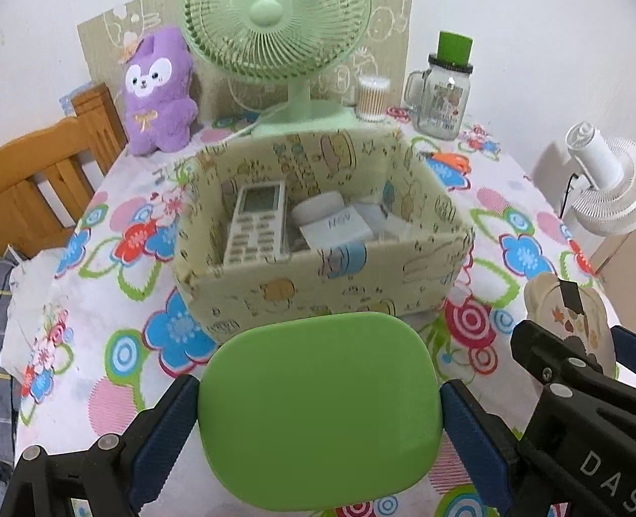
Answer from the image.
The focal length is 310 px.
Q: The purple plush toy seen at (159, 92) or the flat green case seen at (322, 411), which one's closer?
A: The flat green case
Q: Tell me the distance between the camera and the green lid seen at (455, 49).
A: 349 millimetres
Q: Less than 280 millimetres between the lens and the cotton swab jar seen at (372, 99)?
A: Nope
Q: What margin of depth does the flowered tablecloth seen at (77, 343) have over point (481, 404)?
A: 35 millimetres
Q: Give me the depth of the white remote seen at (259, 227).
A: 249 millimetres
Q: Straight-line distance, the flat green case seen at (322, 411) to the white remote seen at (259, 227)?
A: 177 millimetres
